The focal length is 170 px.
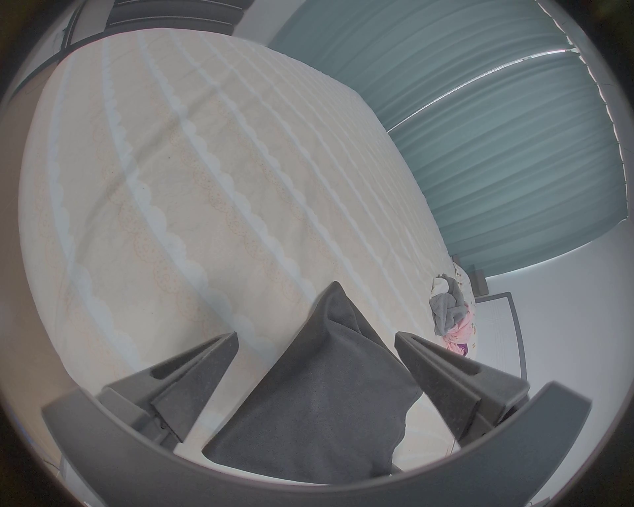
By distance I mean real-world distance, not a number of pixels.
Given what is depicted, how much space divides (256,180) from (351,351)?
0.732ft

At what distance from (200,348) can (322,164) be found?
11.70 inches

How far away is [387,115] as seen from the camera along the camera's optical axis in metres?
1.09

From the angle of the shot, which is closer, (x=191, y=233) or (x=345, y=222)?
(x=191, y=233)

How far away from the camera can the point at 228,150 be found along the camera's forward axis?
16.3cm

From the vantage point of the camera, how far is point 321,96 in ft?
1.32

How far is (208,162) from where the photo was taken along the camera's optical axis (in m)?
0.14

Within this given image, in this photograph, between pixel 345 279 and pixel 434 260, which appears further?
pixel 434 260

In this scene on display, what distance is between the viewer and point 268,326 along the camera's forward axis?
0.476ft

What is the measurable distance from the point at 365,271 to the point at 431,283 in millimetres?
413

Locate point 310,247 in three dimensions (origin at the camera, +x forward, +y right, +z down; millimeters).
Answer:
(205, -8, -8)

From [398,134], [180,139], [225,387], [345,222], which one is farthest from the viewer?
[398,134]

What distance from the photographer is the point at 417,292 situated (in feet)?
1.34

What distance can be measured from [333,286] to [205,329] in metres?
0.14

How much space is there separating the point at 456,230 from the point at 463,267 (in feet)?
1.56

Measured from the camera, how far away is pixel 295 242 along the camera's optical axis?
0.631 feet

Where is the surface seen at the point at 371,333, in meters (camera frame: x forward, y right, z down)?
(0.224, 0.077, 0.113)

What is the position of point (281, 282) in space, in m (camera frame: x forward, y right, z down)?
(0.167, -0.035, 0.028)

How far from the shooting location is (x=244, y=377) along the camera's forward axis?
0.380 ft

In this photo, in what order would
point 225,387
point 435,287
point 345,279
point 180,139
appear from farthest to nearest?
point 435,287 → point 345,279 → point 180,139 → point 225,387

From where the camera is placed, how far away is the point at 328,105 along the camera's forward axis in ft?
1.33

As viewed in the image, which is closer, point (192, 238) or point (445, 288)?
point (192, 238)

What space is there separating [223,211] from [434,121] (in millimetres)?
1602
